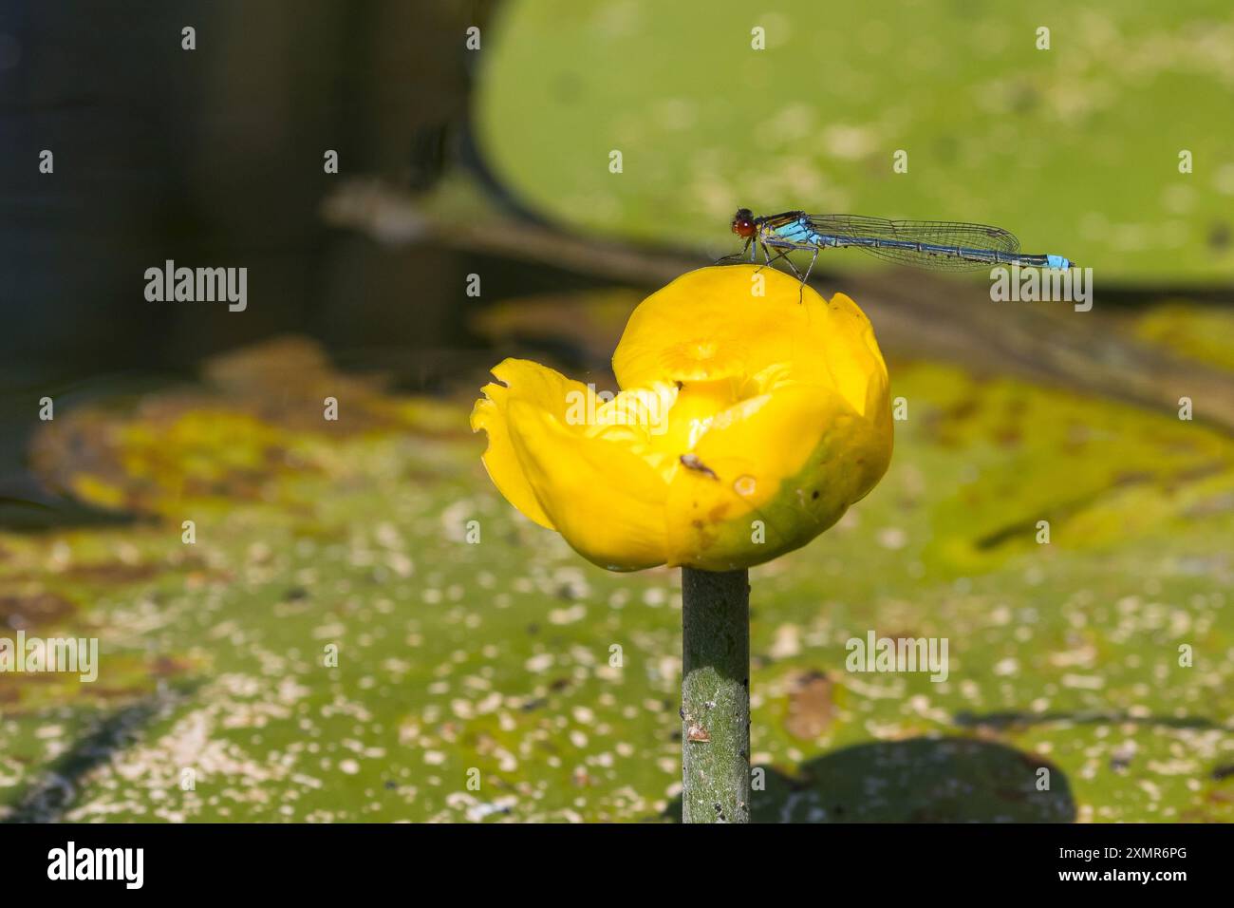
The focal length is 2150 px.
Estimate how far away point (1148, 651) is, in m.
0.275
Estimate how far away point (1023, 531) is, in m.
0.310
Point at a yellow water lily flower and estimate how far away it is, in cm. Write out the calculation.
Pixel: (701, 428)
Edge pixels: (494, 481), (887, 377)
Size in pixels = sqrt((887 - 494)^2 + (481 - 377)^2) = 407 px
Real size ≈ 3.6 cm
Distance = focal length * real size / size in pixels = 2150 * 3.6 / 407 = 19.0 cm
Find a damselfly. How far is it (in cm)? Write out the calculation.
Pixel: (883, 242)
Edge pixels: (735, 233), (1073, 262)
Size in pixels = sqrt((1073 - 735)^2 + (262 - 233)^2) = 339 px
Real size ≈ 3.8 cm
Distance = focal length * real size / size in pixels = 2150 * 3.8 / 339 = 24.1 cm
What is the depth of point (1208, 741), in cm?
25.2
